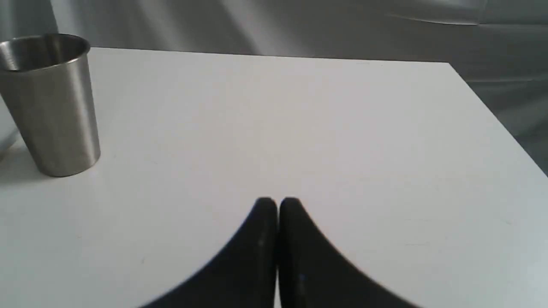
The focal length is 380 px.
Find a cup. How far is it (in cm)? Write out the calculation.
Location: (50, 102)
Opposite edges: (41, 35), (55, 176)
Size in the image = √((55 - 41)² + (176 - 35)²) = 142 px
Actual size ≈ 14.1 cm
Depth = focal length · actual size / size in the image = 380 · 14.1 / 142 = 37.7 cm
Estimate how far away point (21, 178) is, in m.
0.376
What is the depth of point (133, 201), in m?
0.362
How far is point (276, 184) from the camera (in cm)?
40.1
